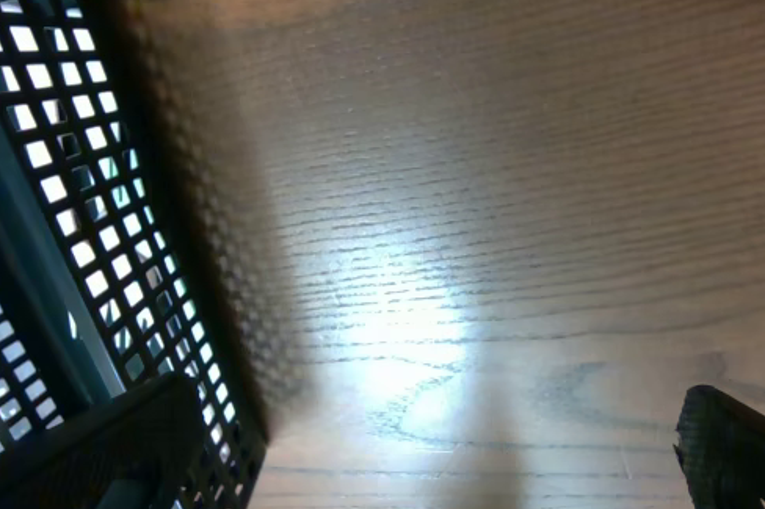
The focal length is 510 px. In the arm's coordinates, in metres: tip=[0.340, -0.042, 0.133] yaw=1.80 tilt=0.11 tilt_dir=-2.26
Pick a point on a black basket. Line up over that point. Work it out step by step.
Black basket: at (72, 226)
Where the gripper would land: (459, 202)
Error right in the picture: about -0.135 m
Error up in the picture: about 0.006 m, ignoring height (the point only appears below the landing spot because of the viewpoint)
Picture right, in the arm's axes = (cos(yaw), sin(yaw)) = (cos(1.80), sin(1.80)) = (-0.227, 0.974)
Picture up, in the arm's axes = (-sin(yaw), cos(yaw)) = (-0.974, -0.227)
Move = error right * picture right + error up * picture up = -0.135 * (-0.227, 0.974) + 0.006 * (-0.974, -0.227) = (0.025, -0.133) m
Target = tip + move = (0.340, -0.042) + (0.025, -0.133) = (0.365, -0.175) m
Distance to move = sqrt(0.025^2 + (-0.133)^2) = 0.135 m
Lined up before the move (within 0.02 m)? 0.135 >= 0.02, so no
